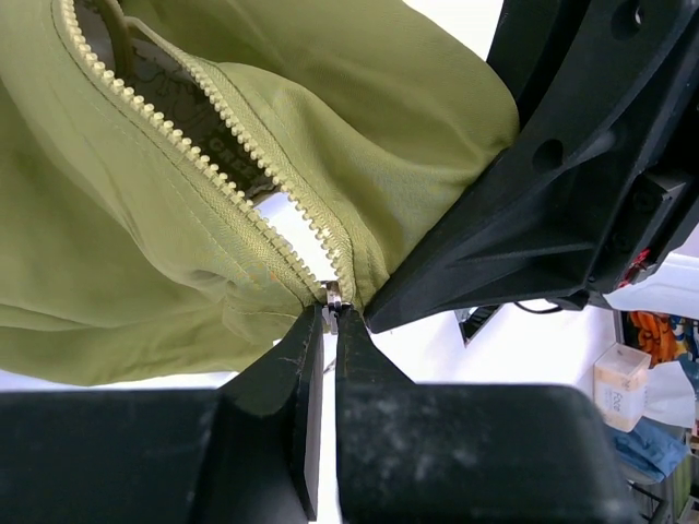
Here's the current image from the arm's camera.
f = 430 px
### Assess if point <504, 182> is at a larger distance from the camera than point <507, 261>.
no

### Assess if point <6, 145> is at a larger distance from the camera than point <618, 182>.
yes

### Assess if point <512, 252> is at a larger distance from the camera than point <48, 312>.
no

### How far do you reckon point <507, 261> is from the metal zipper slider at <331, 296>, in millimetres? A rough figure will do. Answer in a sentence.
That's roughly 66 mm.

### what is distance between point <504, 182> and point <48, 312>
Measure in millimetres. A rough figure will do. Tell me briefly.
roughly 285 mm

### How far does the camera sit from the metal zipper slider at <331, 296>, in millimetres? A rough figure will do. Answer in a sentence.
I'd say 142 mm.

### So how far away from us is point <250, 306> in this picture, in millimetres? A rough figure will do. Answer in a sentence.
It's roughly 156 mm from the lens.

